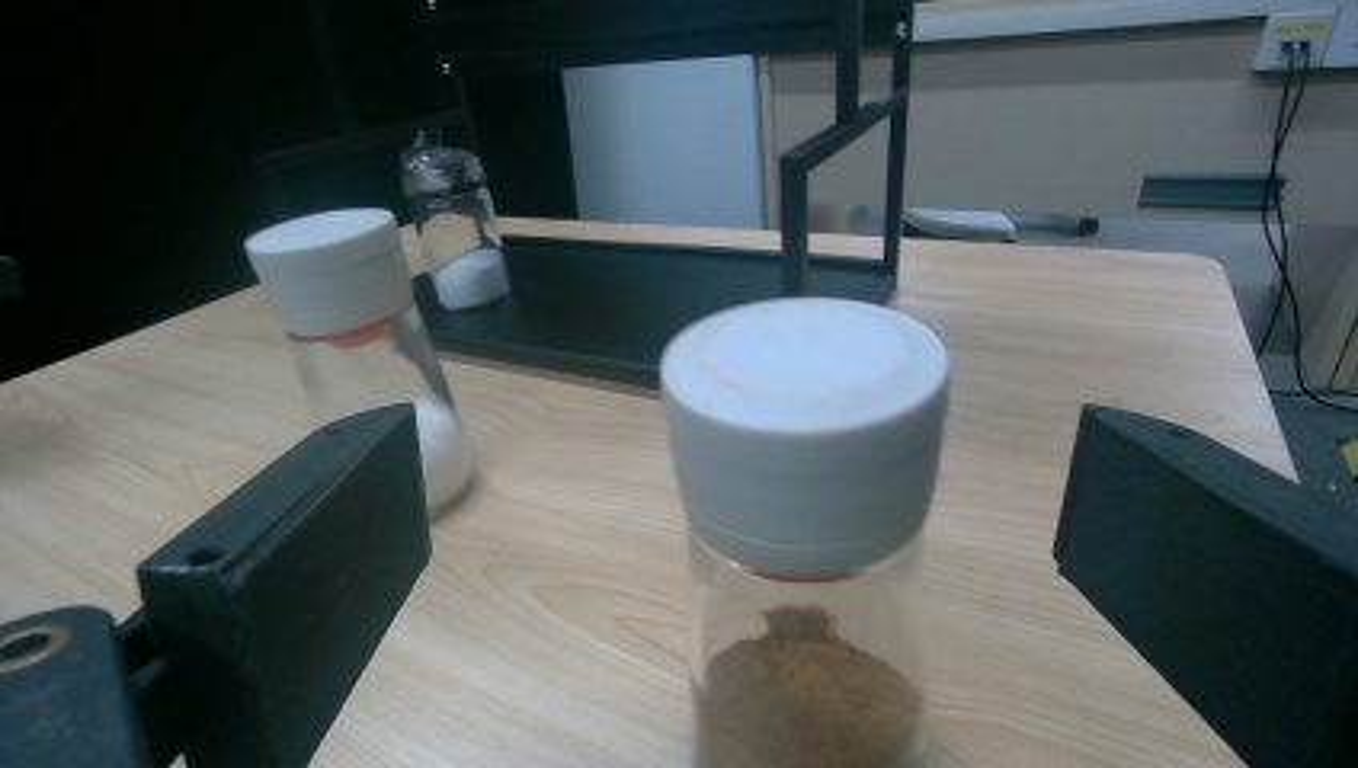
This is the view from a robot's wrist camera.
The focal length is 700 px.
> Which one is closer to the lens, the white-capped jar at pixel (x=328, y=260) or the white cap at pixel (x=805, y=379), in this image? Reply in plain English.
In the comparison between the white-capped jar at pixel (x=328, y=260) and the white cap at pixel (x=805, y=379), the closer to the camera is the white cap.
